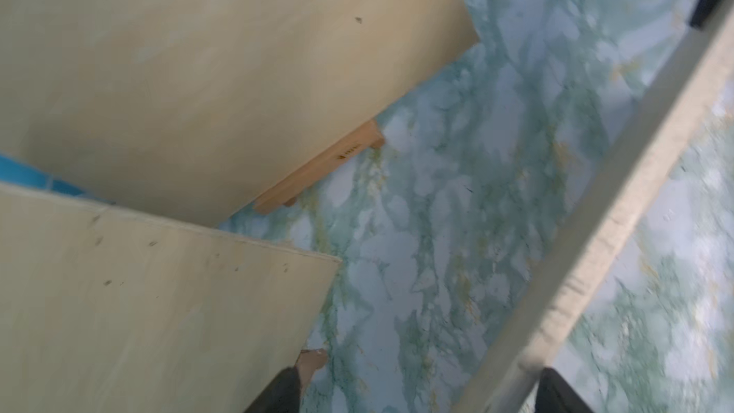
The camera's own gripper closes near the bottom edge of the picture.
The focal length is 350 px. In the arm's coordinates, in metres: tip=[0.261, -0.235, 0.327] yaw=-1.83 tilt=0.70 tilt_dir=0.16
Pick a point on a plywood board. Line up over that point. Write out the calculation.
Plywood board: pixel (98, 329)
Going straight down, the gripper lands at: (503, 284)
Gap right in the picture: about -0.102 m
Gap up in the picture: about 0.012 m, after correcting for the viewing angle (in raw pixels, the point is below the landing spot)
Picture right, in the arm's axes = (cos(yaw), sin(yaw)) = (cos(-1.83), sin(-1.83)) = (-0.256, -0.967)
Picture up, in the arm's axes = (-sin(yaw), cos(yaw)) = (0.967, -0.256)
Move = gap right * picture right + gap up * picture up = -0.102 * (-0.256, -0.967) + 0.012 * (0.967, -0.256) = (0.038, 0.096) m
Target = tip + move = (0.261, -0.235) + (0.038, 0.096) = (0.299, -0.139) m
Length of the move = sqrt(0.038^2 + 0.096^2) = 0.103 m
Lined up already (within 0.02 m)? 0.103 >= 0.02, so no
